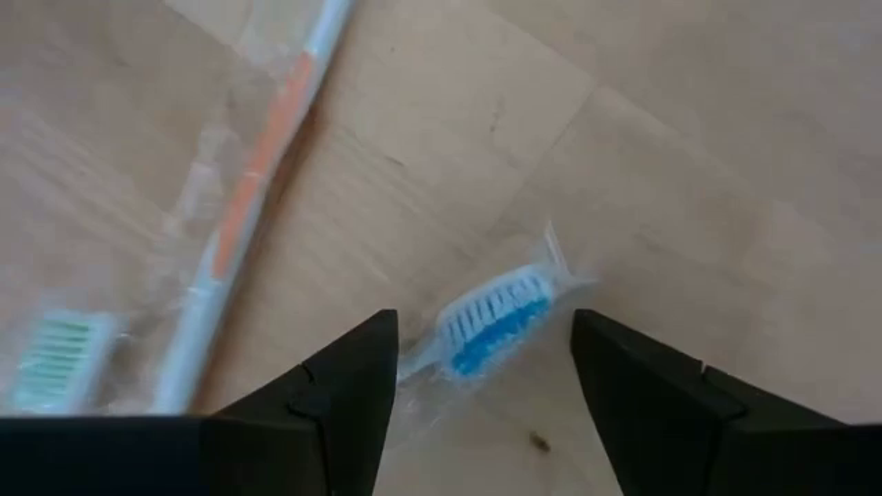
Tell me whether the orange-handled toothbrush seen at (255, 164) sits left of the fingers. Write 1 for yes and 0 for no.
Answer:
1
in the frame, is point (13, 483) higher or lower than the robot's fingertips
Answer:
lower
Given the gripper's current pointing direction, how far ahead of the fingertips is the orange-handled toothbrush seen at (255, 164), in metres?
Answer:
0.03 m
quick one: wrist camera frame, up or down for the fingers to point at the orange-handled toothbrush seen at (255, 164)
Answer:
up
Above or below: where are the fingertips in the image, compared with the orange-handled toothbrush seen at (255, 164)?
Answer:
below
